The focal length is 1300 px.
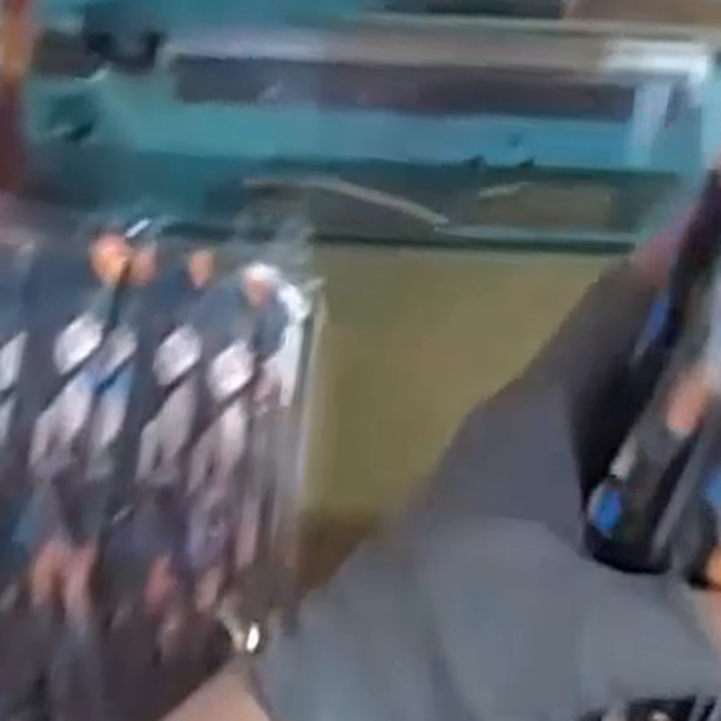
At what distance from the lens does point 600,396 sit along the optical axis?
0.303 meters

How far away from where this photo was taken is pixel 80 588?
1.507 feet

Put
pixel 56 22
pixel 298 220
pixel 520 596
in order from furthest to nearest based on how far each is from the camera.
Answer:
pixel 298 220
pixel 56 22
pixel 520 596

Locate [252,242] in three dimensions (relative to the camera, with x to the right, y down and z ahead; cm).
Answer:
(-4.4, -4.9, 53.5)

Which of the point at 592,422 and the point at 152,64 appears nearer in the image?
the point at 592,422

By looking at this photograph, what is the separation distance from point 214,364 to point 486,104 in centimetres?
14.5

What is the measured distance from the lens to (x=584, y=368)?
1.005 feet

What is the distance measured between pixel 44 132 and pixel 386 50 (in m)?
0.137

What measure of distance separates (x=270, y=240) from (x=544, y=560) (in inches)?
10.63

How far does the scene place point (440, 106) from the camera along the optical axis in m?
0.504

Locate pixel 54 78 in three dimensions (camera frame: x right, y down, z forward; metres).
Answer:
(-0.115, -0.106, 0.489)

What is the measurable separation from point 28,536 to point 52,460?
0.028m

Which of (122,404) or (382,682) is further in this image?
(122,404)

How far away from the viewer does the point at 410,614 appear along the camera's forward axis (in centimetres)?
30.2

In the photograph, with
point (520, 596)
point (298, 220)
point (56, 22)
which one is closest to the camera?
point (520, 596)

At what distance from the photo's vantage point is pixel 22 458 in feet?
1.581

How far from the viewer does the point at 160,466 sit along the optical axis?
47.5 cm

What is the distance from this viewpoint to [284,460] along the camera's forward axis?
0.490 meters

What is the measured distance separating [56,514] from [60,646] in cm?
4.6

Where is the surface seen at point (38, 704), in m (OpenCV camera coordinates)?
(-0.104, 0.111, 0.445)

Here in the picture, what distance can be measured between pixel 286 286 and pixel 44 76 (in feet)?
0.400

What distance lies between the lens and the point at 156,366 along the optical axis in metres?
0.491
